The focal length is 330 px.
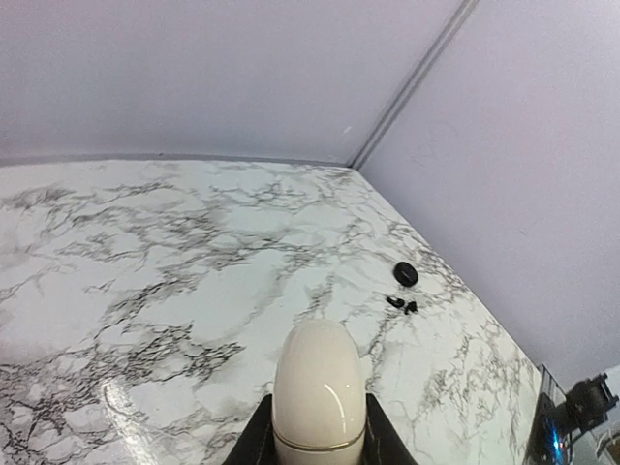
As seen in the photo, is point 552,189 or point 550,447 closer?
point 550,447

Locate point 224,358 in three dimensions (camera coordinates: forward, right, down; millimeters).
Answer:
(289, -87, 114)

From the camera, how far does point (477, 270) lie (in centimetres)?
72.1

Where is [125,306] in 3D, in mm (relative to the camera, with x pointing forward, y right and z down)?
(269, -180, 64)

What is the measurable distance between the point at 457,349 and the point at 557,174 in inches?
17.47

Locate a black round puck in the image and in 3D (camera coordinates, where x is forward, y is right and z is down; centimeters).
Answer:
(406,274), at (54.6, 15.6, 6.1)

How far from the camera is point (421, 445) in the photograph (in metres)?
0.314

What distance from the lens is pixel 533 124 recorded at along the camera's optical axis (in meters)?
0.590

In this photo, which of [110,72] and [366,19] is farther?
[366,19]

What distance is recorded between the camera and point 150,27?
326 millimetres

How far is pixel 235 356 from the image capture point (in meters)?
0.297

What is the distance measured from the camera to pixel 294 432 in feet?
0.199

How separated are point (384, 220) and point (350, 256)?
0.680ft

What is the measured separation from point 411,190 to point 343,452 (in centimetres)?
81.0

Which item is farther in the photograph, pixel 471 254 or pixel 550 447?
pixel 471 254

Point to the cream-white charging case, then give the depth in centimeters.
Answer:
(320,383), 6.9 centimeters

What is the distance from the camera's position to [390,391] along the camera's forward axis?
358mm

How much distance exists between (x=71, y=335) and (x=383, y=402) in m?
0.328

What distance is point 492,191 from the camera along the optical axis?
0.678 m
